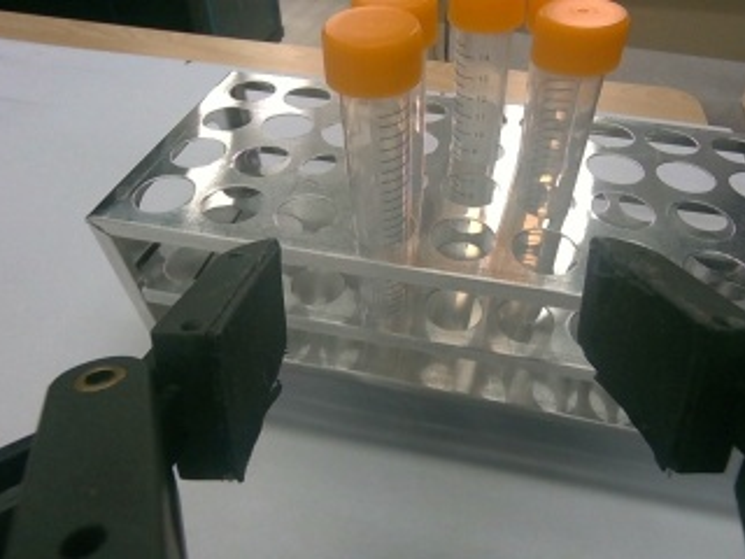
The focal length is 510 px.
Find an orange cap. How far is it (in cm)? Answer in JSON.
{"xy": [371, 36], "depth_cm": 10.0}
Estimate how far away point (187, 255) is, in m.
0.18
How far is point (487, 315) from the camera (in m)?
0.15
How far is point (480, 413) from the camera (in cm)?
18.8
